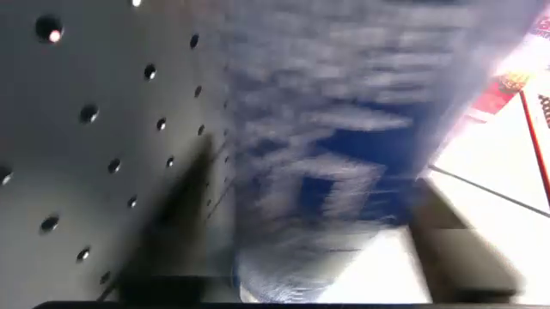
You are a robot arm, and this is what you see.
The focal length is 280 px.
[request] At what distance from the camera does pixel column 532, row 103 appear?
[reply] about 15.6 in
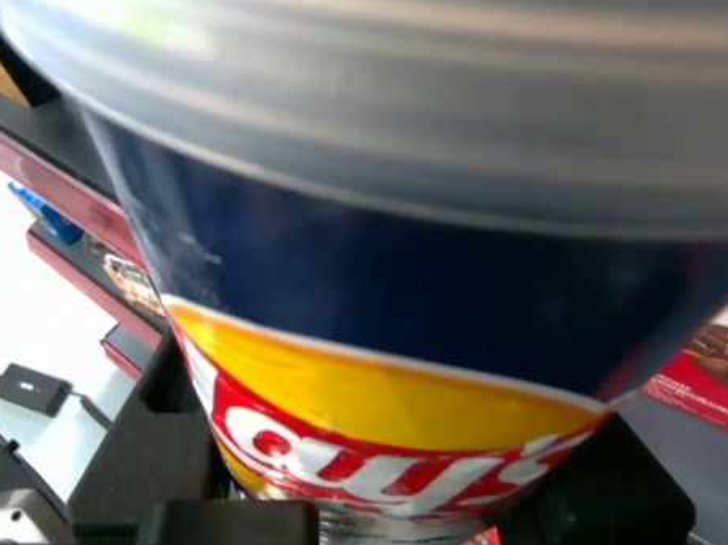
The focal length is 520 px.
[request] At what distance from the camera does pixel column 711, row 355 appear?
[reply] about 9.4 in
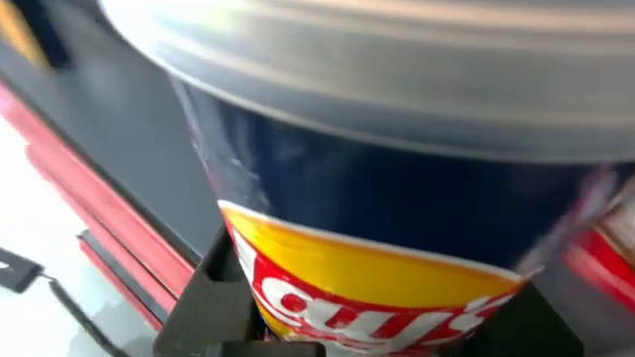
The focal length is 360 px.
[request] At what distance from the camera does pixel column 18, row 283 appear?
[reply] about 45.5 in
